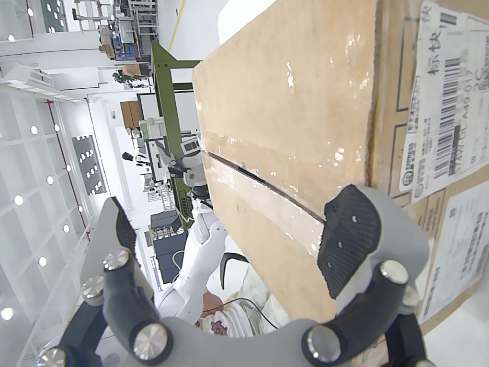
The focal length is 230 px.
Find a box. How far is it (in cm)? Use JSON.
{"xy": [319, 105], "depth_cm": 10.5}
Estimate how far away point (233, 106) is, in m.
0.205
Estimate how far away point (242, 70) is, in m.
0.169
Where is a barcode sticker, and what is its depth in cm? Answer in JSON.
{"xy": [472, 66], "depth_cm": 9.5}
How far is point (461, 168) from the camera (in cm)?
11.3
